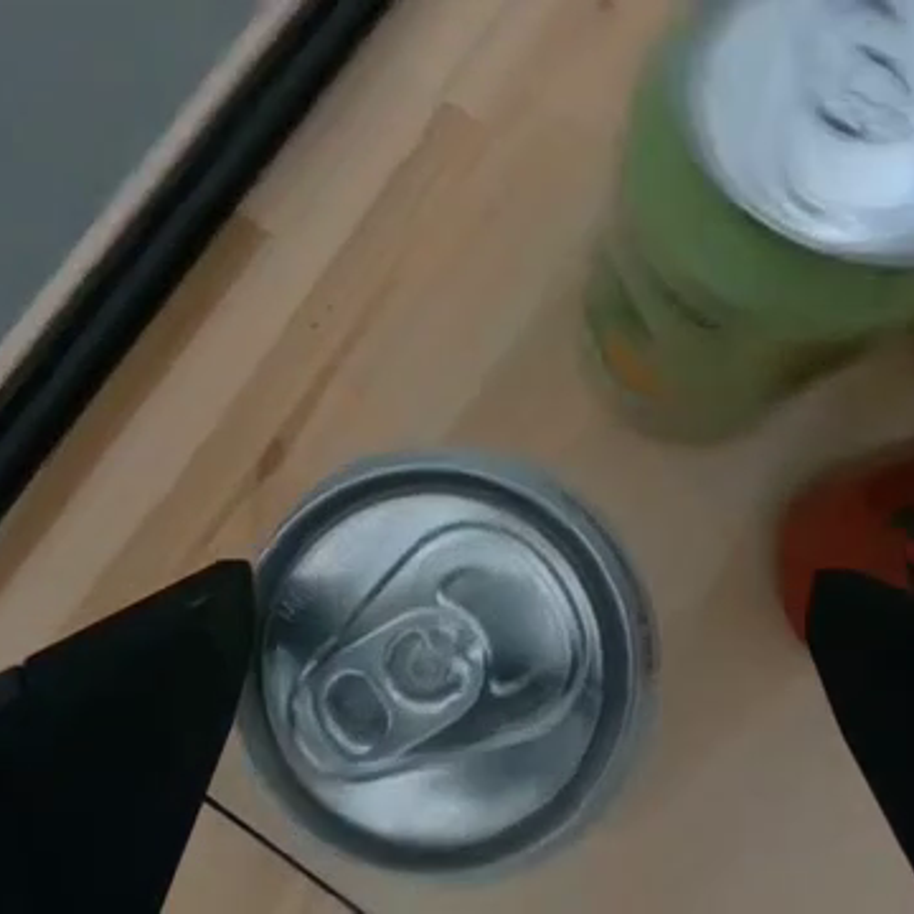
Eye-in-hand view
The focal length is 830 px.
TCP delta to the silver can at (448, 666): 12 millimetres to the left, then 5 millimetres down, then 7 millimetres back
